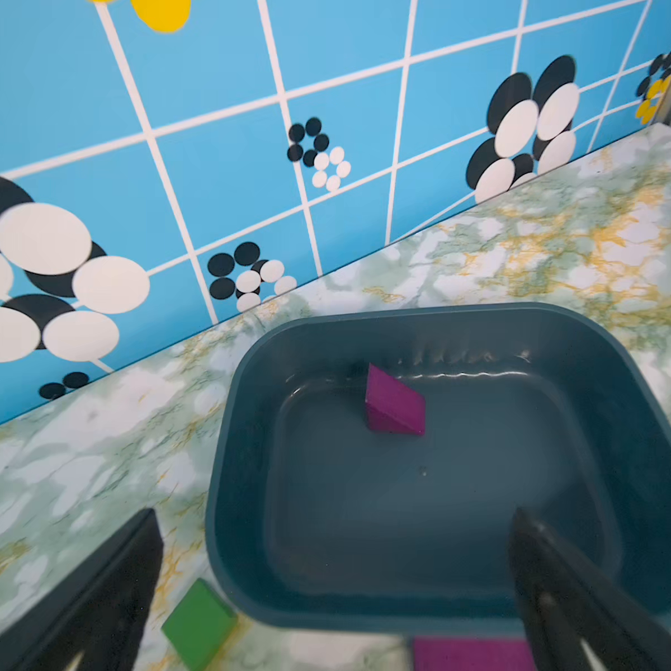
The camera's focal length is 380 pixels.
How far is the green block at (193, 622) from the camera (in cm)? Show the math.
Physical span: about 3.5 cm
Endpoints: (174, 608), (224, 645)
Span in pixels = sqrt((224 - 174)^2 + (645 - 608)^2) = 62 px
Distance = focal length * physical span / span in pixels = 380 * 3.5 / 62 = 21.5 cm
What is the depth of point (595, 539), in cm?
22.3
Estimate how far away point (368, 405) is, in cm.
25.1
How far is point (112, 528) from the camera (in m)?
0.26
